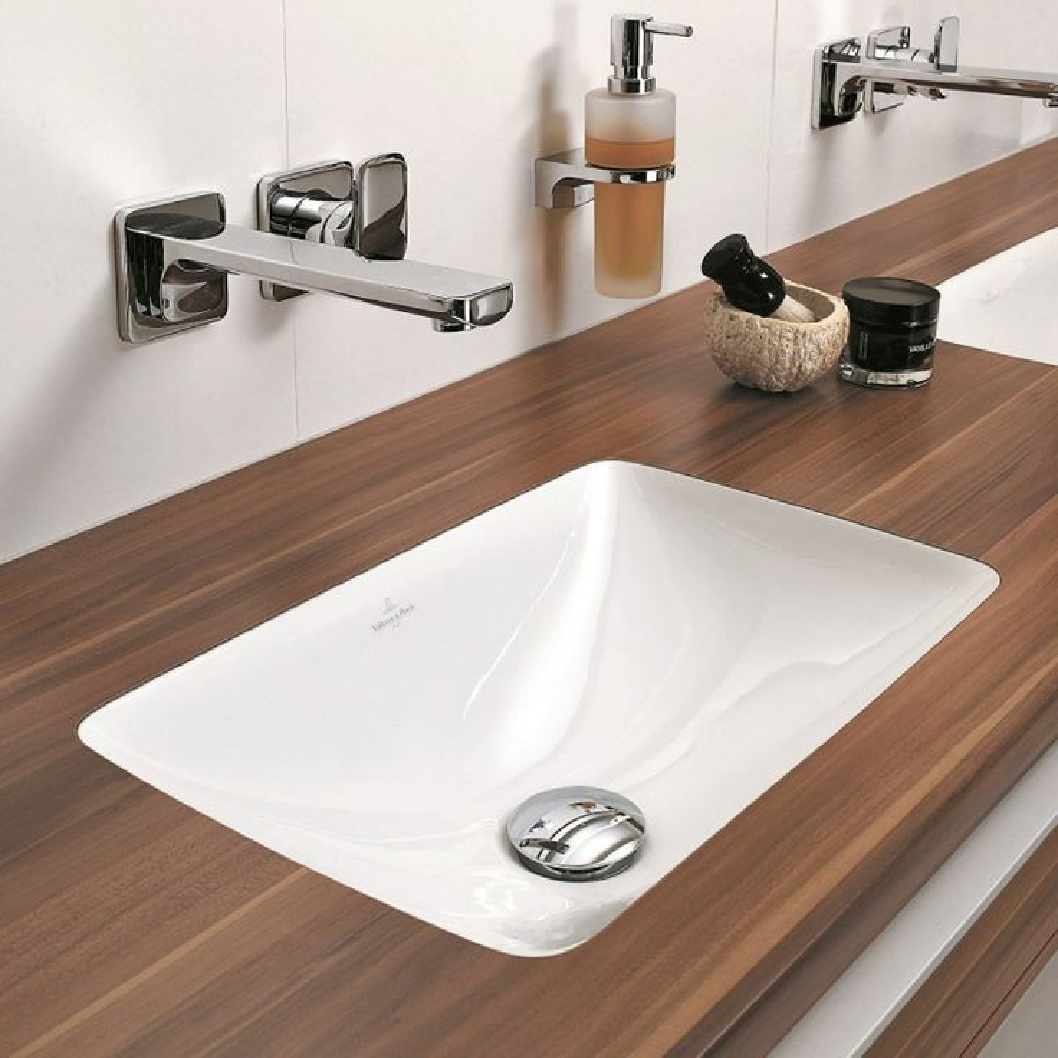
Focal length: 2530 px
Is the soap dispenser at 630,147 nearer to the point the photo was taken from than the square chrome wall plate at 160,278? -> No
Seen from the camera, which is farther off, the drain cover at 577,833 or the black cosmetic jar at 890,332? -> The black cosmetic jar
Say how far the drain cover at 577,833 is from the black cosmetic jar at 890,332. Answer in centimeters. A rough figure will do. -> 47 cm
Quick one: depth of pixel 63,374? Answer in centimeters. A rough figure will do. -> 138 cm
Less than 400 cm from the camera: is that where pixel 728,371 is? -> Yes
